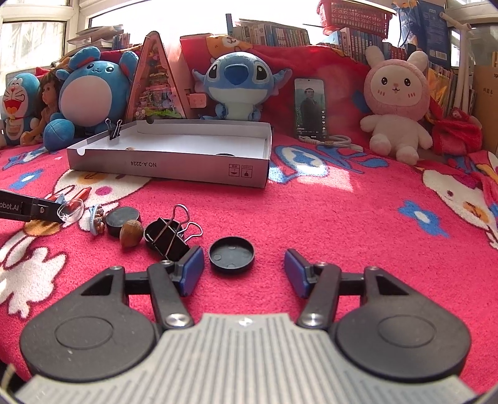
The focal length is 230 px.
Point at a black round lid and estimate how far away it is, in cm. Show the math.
Pixel: (230, 254)
Opposite edges: (209, 255), (254, 255)
Size in pixels = 254 - 209 = 45 px
Physical size ≈ 3.2 cm
Distance from the camera = focal length × physical size / size in pixels = 230 × 3.2 / 45 = 16.4 cm
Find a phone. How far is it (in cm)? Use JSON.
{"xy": [310, 122], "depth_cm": 49.0}
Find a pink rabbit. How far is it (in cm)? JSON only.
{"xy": [396, 89], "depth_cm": 37.6}
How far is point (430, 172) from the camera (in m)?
0.33
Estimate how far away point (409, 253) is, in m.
0.17
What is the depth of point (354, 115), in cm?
49.7
